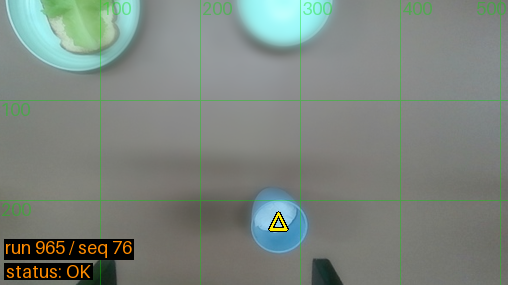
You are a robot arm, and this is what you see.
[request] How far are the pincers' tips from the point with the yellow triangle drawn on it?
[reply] 38.7 centimetres
